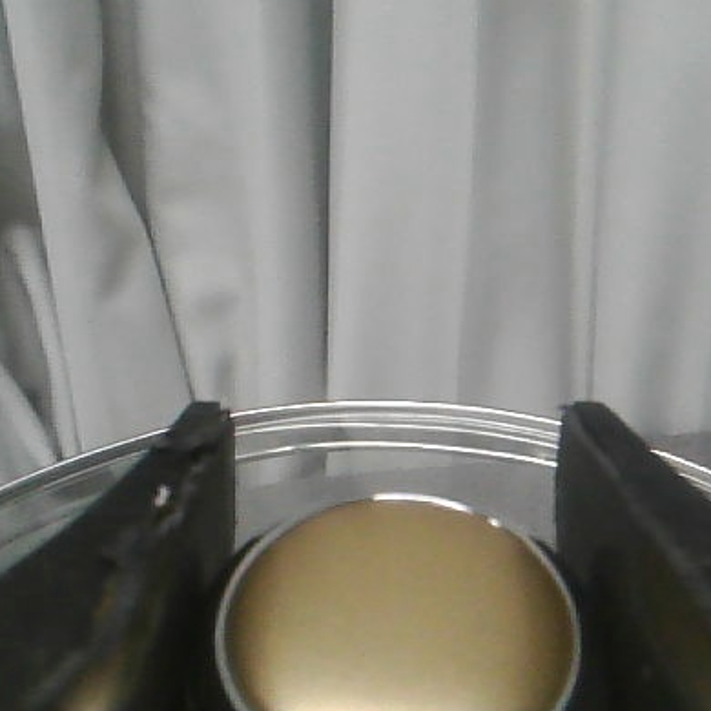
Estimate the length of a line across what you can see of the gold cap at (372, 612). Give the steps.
Physical size ~ 2.6 cm
Endpoints: (219, 612), (575, 612)
Size in the image = 575 - 219 = 356 px
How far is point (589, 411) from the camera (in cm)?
10.7
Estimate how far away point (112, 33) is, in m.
0.52
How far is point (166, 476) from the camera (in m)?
0.09
